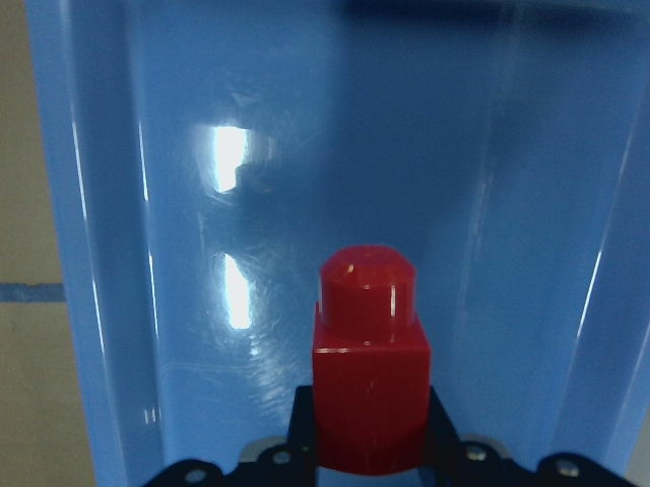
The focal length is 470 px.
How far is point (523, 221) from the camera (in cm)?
20.6
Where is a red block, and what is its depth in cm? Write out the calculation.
Position in the image: (371, 354)
Edge pixels: (313, 360), (430, 360)
Size in the image = 430 − 313 = 117 px
Real size ≈ 3.3 cm
Depth = focal length × real size ÷ size in the image = 470 × 3.3 ÷ 117 = 13.3 cm
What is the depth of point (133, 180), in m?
0.185
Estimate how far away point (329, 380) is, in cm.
13.3
